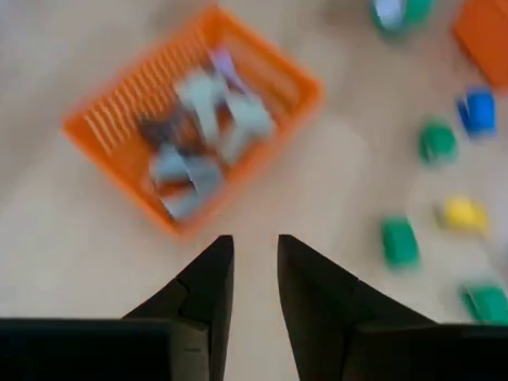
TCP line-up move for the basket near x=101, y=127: Left: 9.8 cm; up: 1.0 cm.
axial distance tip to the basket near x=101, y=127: 15.9 cm.
